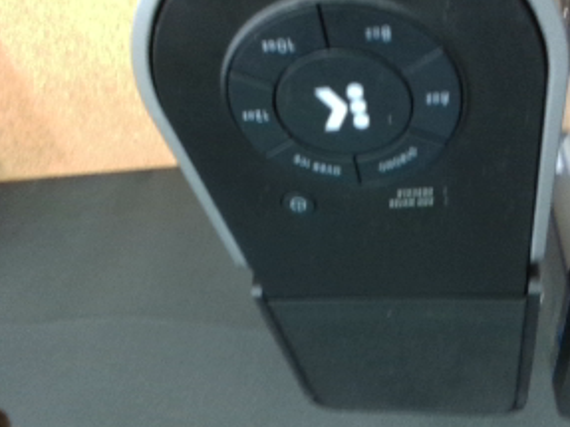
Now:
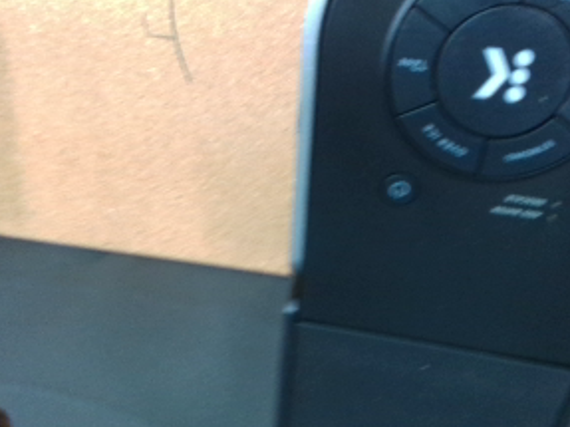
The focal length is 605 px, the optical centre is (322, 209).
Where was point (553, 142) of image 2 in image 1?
[415, 147]
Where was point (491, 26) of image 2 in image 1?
[310, 72]
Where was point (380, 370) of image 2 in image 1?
[352, 319]
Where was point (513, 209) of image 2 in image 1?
[406, 200]
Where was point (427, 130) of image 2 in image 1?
[298, 159]
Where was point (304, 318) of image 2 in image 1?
[271, 296]
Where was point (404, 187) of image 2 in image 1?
[301, 201]
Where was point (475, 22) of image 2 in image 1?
[293, 72]
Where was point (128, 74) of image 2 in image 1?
[96, 9]
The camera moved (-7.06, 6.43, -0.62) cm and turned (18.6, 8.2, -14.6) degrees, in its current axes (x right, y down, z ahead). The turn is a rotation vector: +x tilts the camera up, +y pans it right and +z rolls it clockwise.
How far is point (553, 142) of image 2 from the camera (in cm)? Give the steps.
In image 1: (415, 147)
Lens distortion: small
Corrected for the turn = (415, 147) rotated by (-18.6, -8.2, 14.6) degrees = (316, 359)
Parallax in x = 316 − 553 = -237 px
Pixels from centre = 316 − 322 = -6 px
Depth = (focal length × move right − pixels from centre × move ahead) ÷ parallax = (605 × (-7.06) − (-6) × (-0.62)) ÷ (-237) = (-4271.3 − 3.72) ÷ (-237) = -4275.02 ÷ (-237) = 18.0 cm
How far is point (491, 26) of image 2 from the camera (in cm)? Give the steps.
In image 1: (310, 72)
Lens distortion: small
Corrected for the turn = (310, 72) rotated by (-18.6, -8.2, 14.6) degrees = (234, 259)
Parallax in x = 234 − 491 = -257 px
Pixels from centre = 234 − 322 = -88 px
Depth = (focal length × move right − pixels from centre × move ahead) ÷ parallax = (605 × (-7.06) − (-88) × (-0.62)) ÷ (-257) = (-4271.3 − 54.56) ÷ (-257) = -4325.86 ÷ (-257) = 16.8 cm
